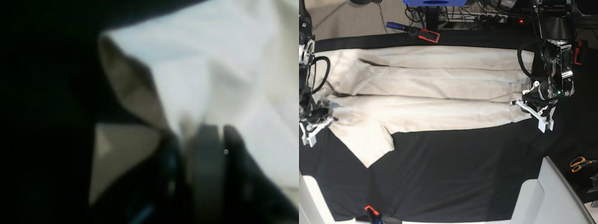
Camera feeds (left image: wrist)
Query: How far away does the spot at (x=73, y=128) sit from the point where this was shot in cm? A rough figure will do.
Result: Approx. 14 cm
Query: How far away does the spot at (x=8, y=8) sit from the point where this was shot in cm? A rough figure will do.
Result: Approx. 14 cm
Query: How far away does the spot at (x=69, y=126) sit from the point where this was shot in cm? A rough figure will do.
Result: Approx. 14 cm
Query: How far away does the spot at (x=13, y=13) sit from the point where this was shot in cm? A rough figure will do.
Result: Approx. 14 cm
Query: How far away does the spot at (x=36, y=90) sit from the point where this was shot in cm? A rough figure will do.
Result: Approx. 14 cm
Query: How far away does the spot at (x=160, y=2) sit from the point where this was shot in cm? A rough figure will do.
Result: Approx. 14 cm
Query: In three-dimensional space, how far apart are the spot at (x=73, y=128) and the spot at (x=36, y=90) in cm? A rough figure will do.
Result: Approx. 2 cm
